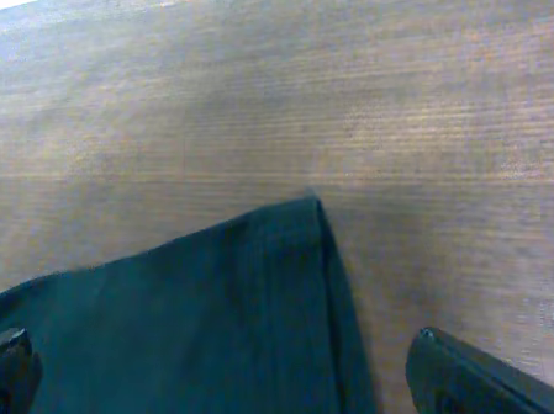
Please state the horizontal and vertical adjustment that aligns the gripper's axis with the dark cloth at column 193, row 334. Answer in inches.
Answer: 0.4 inches left, 1.5 inches down
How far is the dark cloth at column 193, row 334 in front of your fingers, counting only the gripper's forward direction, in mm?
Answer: approx. 48 millimeters
